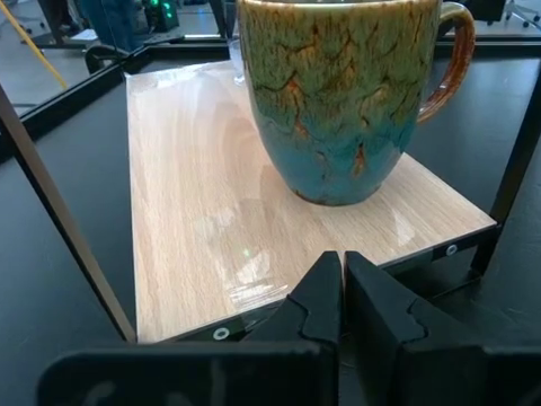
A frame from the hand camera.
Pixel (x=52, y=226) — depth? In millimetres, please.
Somewhere near 330 millimetres.
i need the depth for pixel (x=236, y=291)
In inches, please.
It's about 7.2 inches away.
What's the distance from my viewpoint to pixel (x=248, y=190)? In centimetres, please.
Somewhere near 25.3 centimetres.
